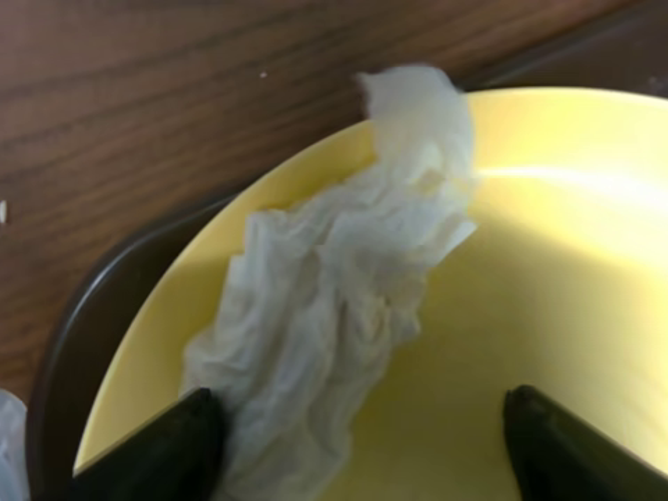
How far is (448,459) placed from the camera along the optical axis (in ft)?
0.324

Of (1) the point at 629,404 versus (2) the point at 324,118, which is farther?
(2) the point at 324,118

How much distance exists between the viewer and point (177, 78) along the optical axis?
14.5 centimetres

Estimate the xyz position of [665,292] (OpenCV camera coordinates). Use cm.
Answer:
(7.3, 0.9, 9.5)

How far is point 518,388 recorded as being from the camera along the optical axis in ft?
0.295

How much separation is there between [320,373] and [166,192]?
0.078 metres

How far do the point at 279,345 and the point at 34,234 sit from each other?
0.330 ft

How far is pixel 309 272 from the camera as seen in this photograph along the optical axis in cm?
9.3

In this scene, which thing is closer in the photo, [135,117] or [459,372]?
[459,372]

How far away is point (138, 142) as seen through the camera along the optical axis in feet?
0.470

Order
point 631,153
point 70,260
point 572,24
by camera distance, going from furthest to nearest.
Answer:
point 70,260 → point 572,24 → point 631,153

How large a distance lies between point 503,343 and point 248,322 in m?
0.057

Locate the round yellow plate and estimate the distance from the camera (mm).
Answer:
(607, 279), 98 mm

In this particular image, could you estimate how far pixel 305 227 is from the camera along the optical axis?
9.4 cm

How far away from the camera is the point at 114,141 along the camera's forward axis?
146mm

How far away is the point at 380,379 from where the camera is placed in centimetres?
10.1

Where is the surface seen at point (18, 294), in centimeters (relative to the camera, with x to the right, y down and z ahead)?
(-9.5, 1.3, 14.1)
